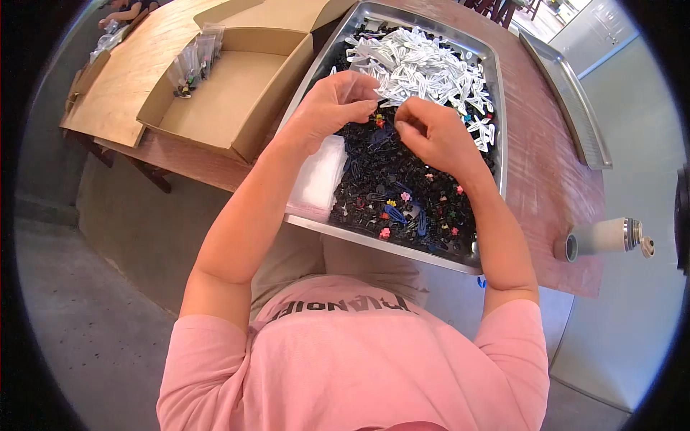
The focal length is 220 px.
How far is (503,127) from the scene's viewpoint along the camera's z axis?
1.113ft

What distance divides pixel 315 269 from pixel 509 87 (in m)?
0.697

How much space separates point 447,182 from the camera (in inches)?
13.29

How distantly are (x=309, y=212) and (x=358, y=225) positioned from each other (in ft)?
0.248

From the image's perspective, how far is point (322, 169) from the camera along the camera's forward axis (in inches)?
13.11

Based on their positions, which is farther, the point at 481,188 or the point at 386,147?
the point at 386,147

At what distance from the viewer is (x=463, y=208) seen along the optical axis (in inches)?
13.26

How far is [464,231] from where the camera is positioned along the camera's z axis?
345 millimetres

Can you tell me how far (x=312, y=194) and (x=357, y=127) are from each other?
13.2 cm

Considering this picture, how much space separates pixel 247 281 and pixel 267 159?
0.161 metres

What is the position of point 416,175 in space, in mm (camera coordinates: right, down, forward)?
(99, -69, 343)

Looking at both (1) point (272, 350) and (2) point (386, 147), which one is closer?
(1) point (272, 350)

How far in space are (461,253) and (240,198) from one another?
0.344 m

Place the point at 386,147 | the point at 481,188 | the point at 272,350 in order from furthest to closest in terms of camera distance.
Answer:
the point at 386,147 > the point at 481,188 > the point at 272,350

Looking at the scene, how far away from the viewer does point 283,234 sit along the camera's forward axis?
502 mm

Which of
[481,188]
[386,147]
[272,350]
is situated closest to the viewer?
[272,350]

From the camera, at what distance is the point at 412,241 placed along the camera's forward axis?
34.1 centimetres

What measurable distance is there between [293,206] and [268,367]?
8.60 inches

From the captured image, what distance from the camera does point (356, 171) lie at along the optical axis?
0.340 meters

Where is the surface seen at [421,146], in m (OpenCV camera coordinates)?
(0.080, -0.086, 0.246)

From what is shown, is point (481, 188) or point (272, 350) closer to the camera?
point (272, 350)

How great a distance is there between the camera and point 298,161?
0.823ft

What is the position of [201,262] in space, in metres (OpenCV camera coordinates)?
(-0.197, 0.056, 0.233)
